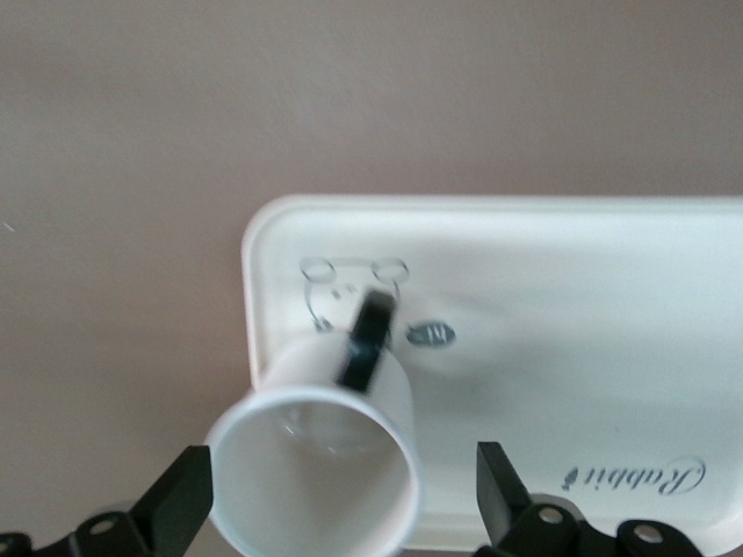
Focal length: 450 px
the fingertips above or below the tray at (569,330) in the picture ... below
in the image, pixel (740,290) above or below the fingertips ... above
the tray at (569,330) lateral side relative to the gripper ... right
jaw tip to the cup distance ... 10.7 cm
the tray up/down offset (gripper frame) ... up 2.7 cm
